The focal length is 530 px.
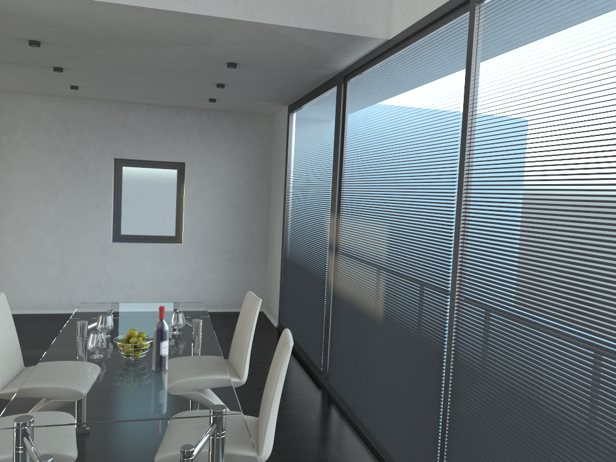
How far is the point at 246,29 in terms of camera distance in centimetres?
344

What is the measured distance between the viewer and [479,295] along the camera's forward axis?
7.97ft

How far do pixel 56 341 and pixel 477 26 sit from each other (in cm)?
283

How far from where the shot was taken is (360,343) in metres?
3.87

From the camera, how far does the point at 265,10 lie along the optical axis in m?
3.29

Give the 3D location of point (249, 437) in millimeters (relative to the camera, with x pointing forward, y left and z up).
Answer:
(2004, 218, -776)

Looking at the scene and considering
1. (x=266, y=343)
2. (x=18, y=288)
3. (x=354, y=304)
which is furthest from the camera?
(x=18, y=288)

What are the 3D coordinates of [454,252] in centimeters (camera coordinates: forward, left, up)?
(266, -73, -11)

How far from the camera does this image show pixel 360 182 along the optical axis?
159 inches

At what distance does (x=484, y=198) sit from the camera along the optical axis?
94.8 inches

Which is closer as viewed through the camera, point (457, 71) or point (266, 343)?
point (457, 71)

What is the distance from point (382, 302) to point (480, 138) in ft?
4.67

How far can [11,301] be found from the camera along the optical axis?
21.7 ft

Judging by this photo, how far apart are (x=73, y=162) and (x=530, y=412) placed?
20.2ft

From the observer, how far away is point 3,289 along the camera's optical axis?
21.6 ft

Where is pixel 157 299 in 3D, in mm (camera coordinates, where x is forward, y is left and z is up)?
(7067, 1988, -912)

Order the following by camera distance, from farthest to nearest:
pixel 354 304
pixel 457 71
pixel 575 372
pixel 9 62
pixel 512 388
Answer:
pixel 9 62 → pixel 354 304 → pixel 457 71 → pixel 512 388 → pixel 575 372

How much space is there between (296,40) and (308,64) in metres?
0.67

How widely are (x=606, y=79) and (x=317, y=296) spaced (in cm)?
347

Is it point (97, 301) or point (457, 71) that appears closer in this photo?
point (457, 71)

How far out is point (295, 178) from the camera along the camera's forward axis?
19.6 feet

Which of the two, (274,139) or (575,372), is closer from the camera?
(575,372)

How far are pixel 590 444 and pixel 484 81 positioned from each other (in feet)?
5.11
